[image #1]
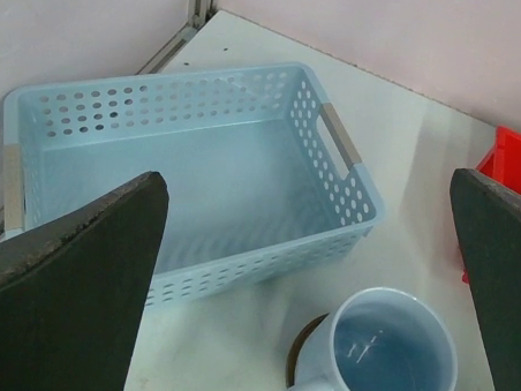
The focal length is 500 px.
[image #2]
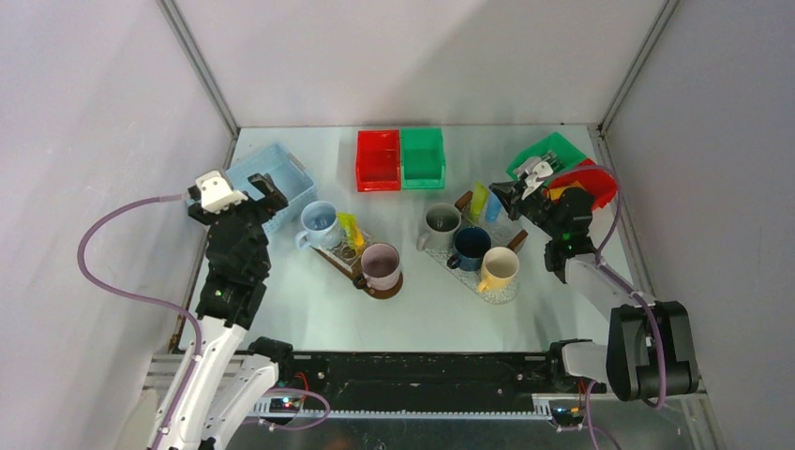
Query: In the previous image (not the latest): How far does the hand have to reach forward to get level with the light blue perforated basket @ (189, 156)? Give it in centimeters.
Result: 23.9
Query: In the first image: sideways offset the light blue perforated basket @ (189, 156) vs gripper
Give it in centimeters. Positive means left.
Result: +13.2
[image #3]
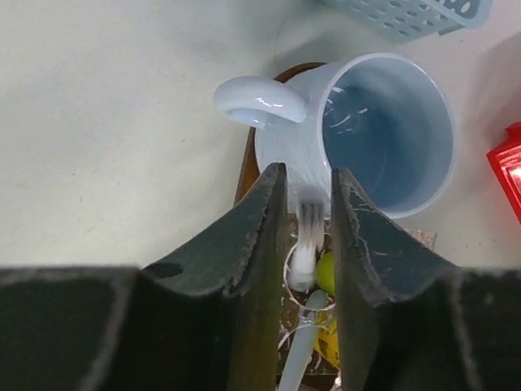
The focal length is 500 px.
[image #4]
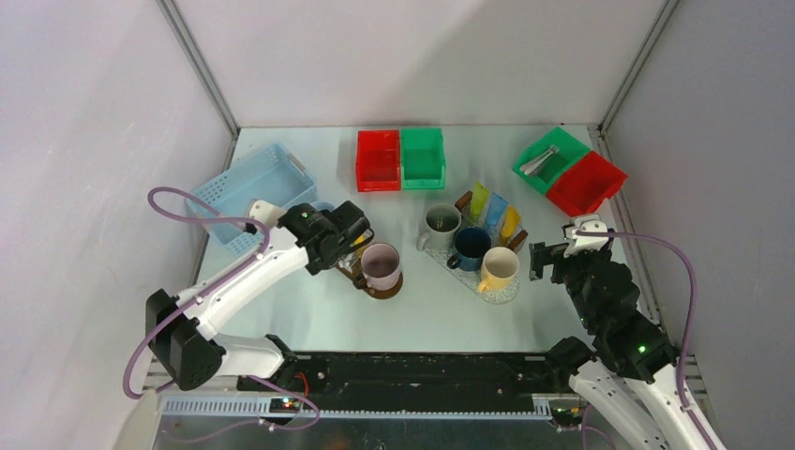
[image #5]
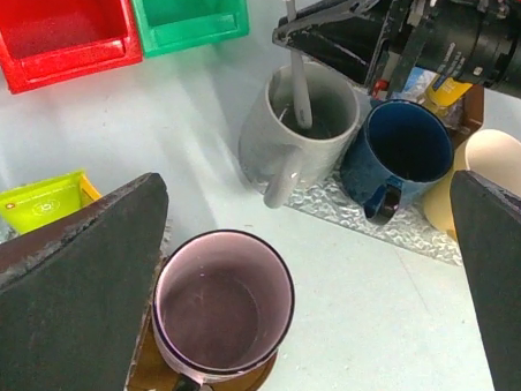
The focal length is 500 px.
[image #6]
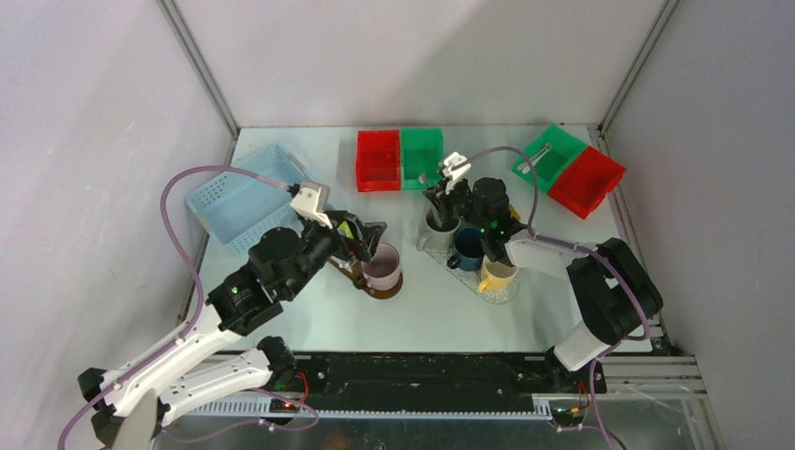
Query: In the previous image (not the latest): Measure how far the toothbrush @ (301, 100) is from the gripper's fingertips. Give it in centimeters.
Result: 31.2
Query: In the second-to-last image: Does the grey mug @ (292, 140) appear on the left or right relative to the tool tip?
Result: left
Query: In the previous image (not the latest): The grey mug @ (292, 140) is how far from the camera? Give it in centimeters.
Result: 42.6
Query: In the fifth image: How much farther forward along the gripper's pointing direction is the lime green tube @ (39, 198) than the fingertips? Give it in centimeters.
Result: 5.5
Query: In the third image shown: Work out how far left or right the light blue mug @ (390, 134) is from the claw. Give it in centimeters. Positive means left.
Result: -5.4
